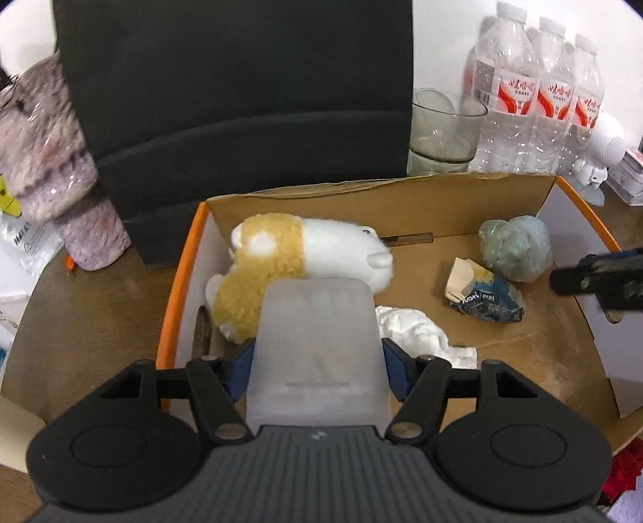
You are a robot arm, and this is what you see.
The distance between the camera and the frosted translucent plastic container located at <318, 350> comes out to 4.9 in.
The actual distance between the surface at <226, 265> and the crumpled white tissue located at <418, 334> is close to 6.0 in.
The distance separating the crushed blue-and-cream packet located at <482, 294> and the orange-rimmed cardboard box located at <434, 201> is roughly 3.4 in.
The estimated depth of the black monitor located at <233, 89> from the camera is 6.6 in.
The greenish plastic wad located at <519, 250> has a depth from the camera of 7.8 in.
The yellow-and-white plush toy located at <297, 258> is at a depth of 7.9 in.
